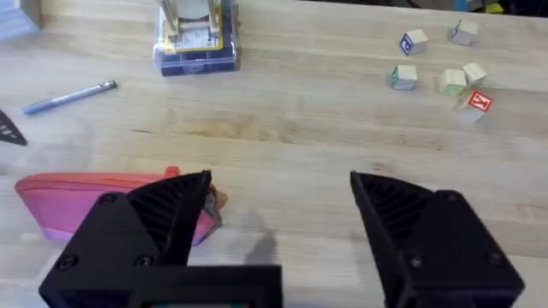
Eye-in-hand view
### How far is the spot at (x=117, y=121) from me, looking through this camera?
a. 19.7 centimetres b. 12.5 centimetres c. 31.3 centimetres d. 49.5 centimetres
d

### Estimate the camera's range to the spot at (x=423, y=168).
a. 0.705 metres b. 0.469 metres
b

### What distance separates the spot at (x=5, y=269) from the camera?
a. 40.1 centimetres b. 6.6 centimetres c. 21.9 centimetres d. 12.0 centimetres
a

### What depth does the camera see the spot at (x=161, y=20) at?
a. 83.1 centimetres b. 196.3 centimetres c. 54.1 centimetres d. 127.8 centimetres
c

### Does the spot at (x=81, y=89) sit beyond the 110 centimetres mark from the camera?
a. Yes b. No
b

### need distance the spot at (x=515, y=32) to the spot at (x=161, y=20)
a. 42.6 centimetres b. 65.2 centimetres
b

